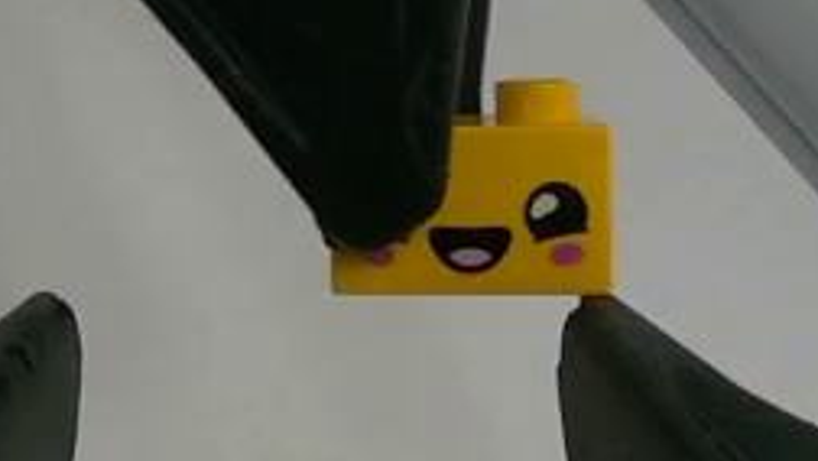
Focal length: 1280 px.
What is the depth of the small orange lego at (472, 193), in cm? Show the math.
Real span ~ 1.9 cm
Edge pixels: (472, 121), (472, 293)
Apparent span = 293 - 121 = 172 px
Distance from the camera = focal length * real span / apparent span = 1280 * 1.9 / 172 = 14.1 cm
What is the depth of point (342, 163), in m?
0.136
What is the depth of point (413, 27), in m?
0.130
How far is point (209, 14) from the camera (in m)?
0.133
